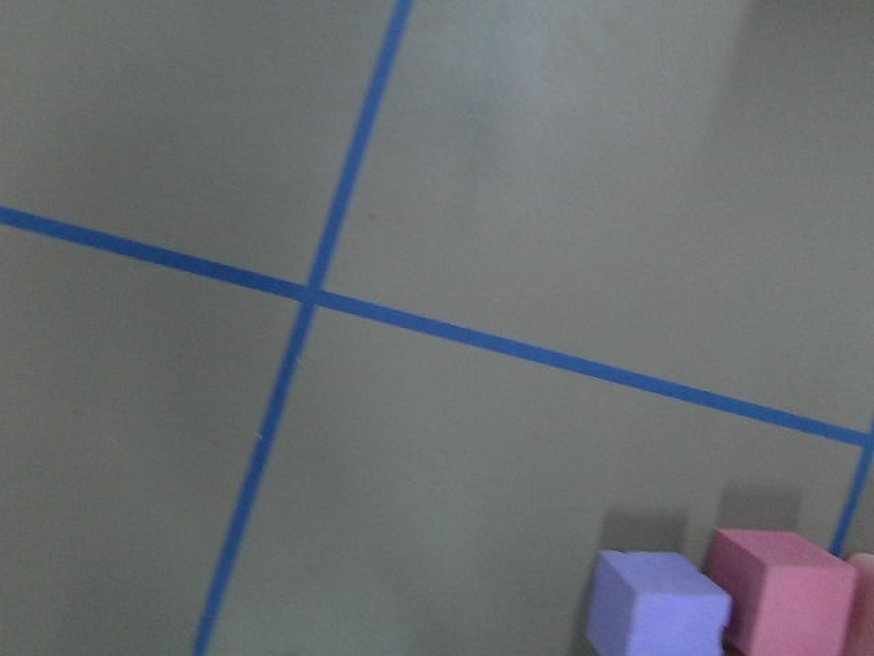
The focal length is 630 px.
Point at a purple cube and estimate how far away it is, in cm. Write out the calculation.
Location: (657, 607)
Opposite edges: (591, 603), (729, 603)
Size in the image = 729 − 591 = 138 px
Physical size ≈ 8.6 cm
Distance from the camera = focal length × physical size / size in the image = 630 × 8.6 / 138 = 39.3 cm
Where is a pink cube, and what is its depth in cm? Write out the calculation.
Location: (790, 588)
Opposite edges: (729, 592), (853, 596)
Size in the image = √((853 − 729)² + (596 − 592)²) = 124 px
Physical size ≈ 7.8 cm
Distance from the camera = focal length × physical size / size in the image = 630 × 7.8 / 124 = 39.6 cm
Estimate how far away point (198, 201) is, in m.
0.375
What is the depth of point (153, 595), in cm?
38.5
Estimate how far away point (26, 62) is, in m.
0.362
